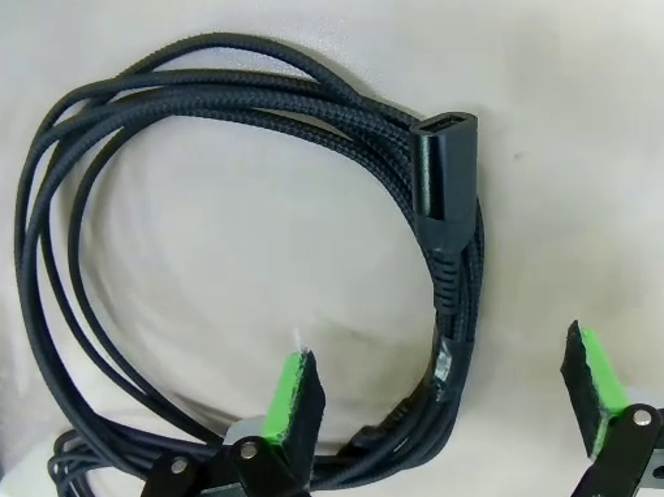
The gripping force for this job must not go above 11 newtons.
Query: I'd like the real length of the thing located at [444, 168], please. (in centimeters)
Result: 3.3 cm
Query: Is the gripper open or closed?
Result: It's open.
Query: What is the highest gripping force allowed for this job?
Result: The highest gripping force allowed is 11 newtons.
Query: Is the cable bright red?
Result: No, it's dark.
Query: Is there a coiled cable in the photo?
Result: Yes, a dark braided cable lies coiled on the pale surface.
